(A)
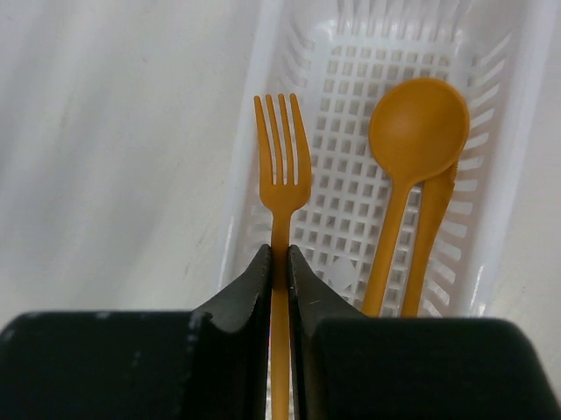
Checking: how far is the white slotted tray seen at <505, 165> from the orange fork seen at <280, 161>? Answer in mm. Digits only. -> 105
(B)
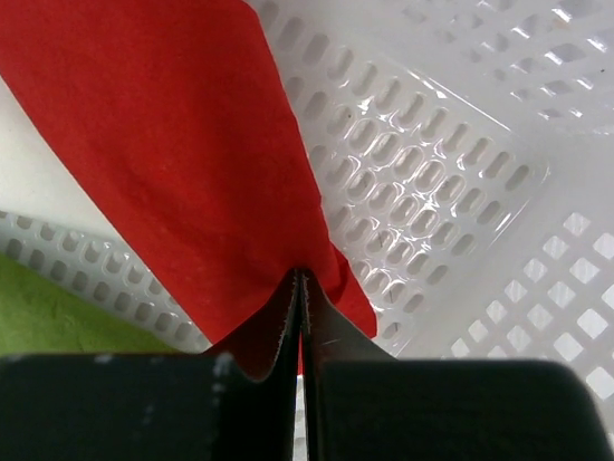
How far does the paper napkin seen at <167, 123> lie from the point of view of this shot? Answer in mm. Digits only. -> 125
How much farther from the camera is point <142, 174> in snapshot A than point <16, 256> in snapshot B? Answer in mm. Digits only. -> 36
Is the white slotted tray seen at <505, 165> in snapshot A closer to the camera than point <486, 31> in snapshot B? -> no
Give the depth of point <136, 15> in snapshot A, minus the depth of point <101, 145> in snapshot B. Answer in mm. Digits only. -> 77
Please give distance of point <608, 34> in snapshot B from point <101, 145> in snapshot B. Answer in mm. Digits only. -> 129
